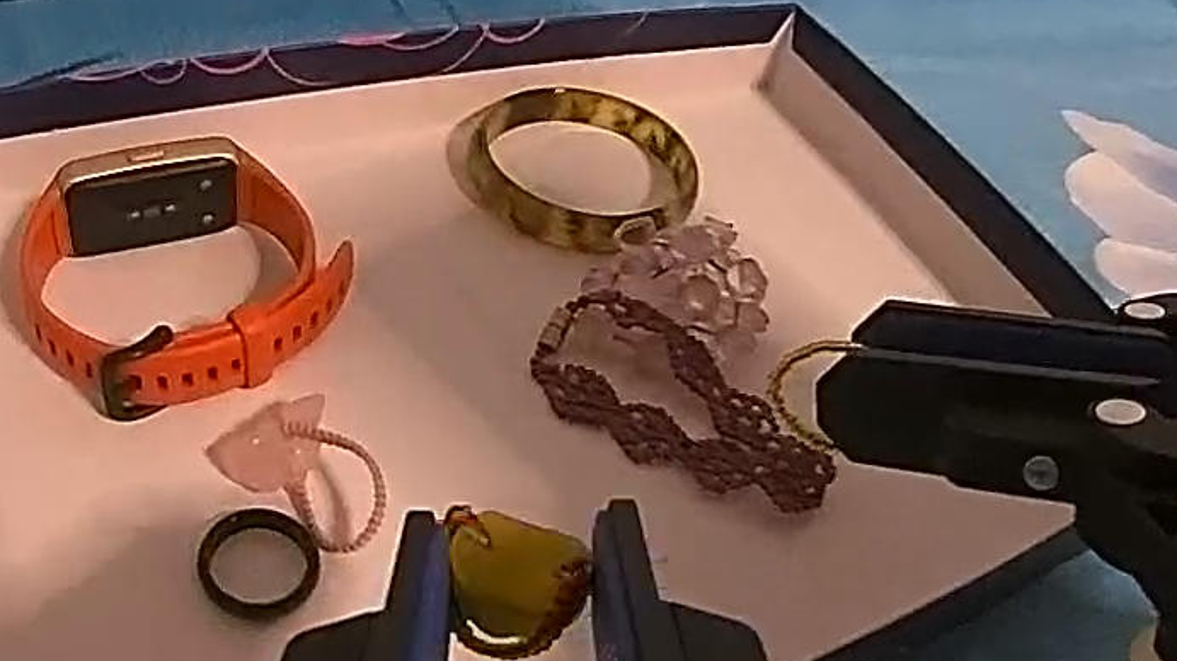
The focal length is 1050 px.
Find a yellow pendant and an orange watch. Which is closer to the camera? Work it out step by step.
Yellow pendant: at (518, 583), depth ≈ 12.0 cm
Orange watch: at (177, 191), depth ≈ 23.1 cm
Comparison: 12.0 < 23.1
Answer: yellow pendant
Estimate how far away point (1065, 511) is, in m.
0.219
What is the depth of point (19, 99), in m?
0.233
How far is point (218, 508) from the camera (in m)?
0.191
